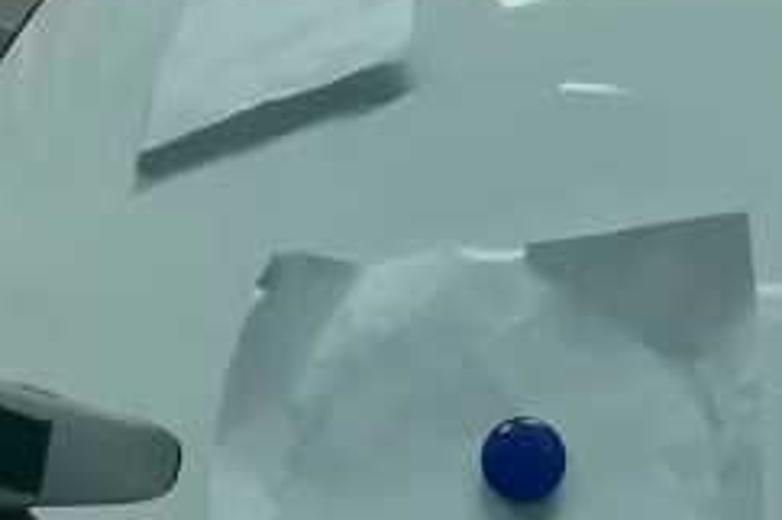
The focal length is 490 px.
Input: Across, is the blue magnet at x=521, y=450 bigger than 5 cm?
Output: no
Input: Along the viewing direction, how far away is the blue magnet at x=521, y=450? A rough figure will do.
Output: The camera is separated from the blue magnet at x=521, y=450 by 16 cm.
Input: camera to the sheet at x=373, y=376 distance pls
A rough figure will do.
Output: In this image, the depth of the sheet at x=373, y=376 is roughly 19 cm.
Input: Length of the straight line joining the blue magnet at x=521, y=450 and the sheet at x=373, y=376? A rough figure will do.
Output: The real-world distance between the blue magnet at x=521, y=450 and the sheet at x=373, y=376 is approximately 7 cm.
